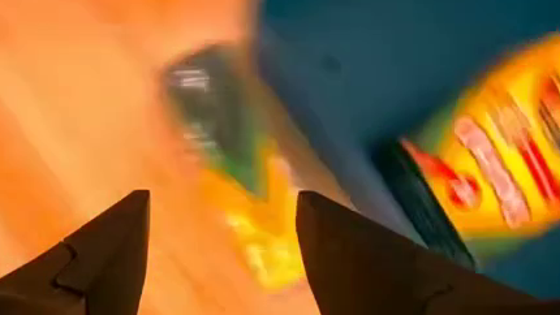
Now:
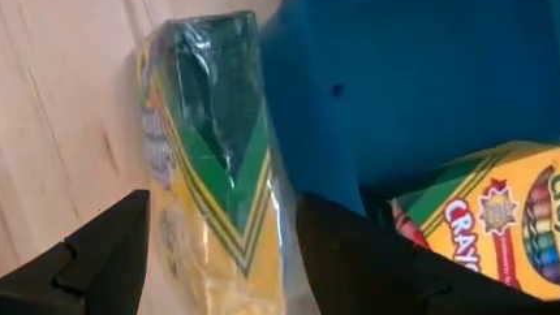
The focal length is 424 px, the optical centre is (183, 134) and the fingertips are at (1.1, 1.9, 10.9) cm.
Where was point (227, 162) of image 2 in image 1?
[240, 152]
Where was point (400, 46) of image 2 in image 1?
[374, 9]
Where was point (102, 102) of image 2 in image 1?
[142, 141]
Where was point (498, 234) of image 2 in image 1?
[518, 143]
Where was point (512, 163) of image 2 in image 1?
[507, 76]
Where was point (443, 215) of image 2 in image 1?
[455, 138]
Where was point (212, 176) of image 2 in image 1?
[232, 166]
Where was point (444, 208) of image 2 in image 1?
[454, 133]
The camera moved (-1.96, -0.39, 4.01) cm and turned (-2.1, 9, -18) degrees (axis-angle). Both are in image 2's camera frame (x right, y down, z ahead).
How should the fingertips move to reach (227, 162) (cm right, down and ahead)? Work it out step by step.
Match in image 1: (240, 152)
Lens distortion: small
Corrected for the turn = (240, 152) rotated by (2.1, -9, 18) degrees = (168, 143)
Shift in x = 168 - 227 = -59 px
Pixels from centre = 168 - 183 = -15 px
Depth = (focal length * move right - pixels from centre * move ahead) / shift = (424 * (-1.96) - (-15) * 4.01) / (-59) = (-831.04 - (-60.15)) / (-59) = -770.89 / (-59) = 13.1 cm
Right of the camera = (x - centre x) * depth / focal length = (227 - 183) * 13.1 / 424 = 1.4 cm
Down from the camera = (y - centre y) * depth / focal length = (162 - 134) * 13.1 / 424 = 0.9 cm
From the fingertips = (right, down, depth) - fingertips = (1.4, 0.9, 13.1) - (1.1, 1.9, 10.9) = (0.3, -1.0, 2.2) cm
Between the fingers? no
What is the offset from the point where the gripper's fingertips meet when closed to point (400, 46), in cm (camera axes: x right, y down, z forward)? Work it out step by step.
Match in image 1: (374, 9)
Lens distortion: small
Corrected for the turn = (374, 9) rotated by (2.1, -9, 18) degrees = (330, 52)
Shift in x = 330 - 400 = -70 px
Pixels from centre = 330 - 183 = 147 px
Depth = (focal length * move right - pixels from centre * move ahead) / shift = (424 * (-1.96) - 147 * 4.01) / (-70) = (-831.04 - 589.47) / (-70) = -1420.51 / (-70) = 20.3 cm
Right of the camera = (x - centre x) * depth / focal length = (400 - 183) * 20.3 / 424 = 10.4 cm
Down from the camera = (y - centre y) * depth / focal length = (46 - 134) * 20.3 / 424 = -4.2 cm
From the fingertips = (right, down, depth) - fingertips = (10.4, -4.2, 20.3) - (1.1, 1.9, 10.9) = (9.3, -6.1, 9.4) cm
Between the fingers? no
